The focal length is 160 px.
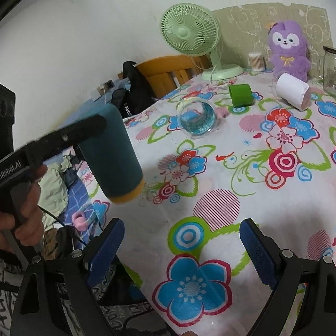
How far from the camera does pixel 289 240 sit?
0.120m

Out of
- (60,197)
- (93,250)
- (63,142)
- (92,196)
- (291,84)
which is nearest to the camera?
(93,250)

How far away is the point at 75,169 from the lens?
1.189 m

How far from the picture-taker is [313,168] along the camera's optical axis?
15.4 cm

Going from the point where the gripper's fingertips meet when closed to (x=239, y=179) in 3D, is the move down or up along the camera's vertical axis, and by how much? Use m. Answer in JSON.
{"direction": "up", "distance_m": 0.028}

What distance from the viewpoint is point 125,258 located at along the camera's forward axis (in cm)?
19.5

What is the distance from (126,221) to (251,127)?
0.277m

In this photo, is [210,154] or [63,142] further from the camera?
[210,154]

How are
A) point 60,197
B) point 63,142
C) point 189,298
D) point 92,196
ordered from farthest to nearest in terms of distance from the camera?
point 60,197 > point 92,196 > point 189,298 > point 63,142

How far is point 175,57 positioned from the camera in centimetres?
69.6

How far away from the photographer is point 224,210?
18.3 cm

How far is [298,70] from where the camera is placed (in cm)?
28.1

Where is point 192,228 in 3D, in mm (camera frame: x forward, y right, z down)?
(186, 30, 76)

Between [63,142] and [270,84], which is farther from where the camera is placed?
[270,84]

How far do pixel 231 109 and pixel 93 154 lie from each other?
307 mm

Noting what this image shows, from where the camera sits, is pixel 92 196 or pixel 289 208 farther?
pixel 92 196

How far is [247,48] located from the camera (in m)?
0.439

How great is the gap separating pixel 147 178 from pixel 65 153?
1.286m

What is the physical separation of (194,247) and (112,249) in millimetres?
111

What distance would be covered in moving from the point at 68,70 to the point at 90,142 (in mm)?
1469

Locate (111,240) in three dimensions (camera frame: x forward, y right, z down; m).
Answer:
(0.091, -0.038, 0.046)

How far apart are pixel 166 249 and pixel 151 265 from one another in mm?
29

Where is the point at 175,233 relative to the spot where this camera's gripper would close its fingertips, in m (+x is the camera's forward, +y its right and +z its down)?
(0.065, -0.004, 0.040)

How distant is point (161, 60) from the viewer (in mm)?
785

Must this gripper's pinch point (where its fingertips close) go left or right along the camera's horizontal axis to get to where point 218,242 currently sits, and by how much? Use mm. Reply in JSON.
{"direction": "right", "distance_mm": 43}

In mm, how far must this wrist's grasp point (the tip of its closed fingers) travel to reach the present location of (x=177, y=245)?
73

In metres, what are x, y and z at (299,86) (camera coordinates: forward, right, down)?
(0.203, 0.253, -0.169)
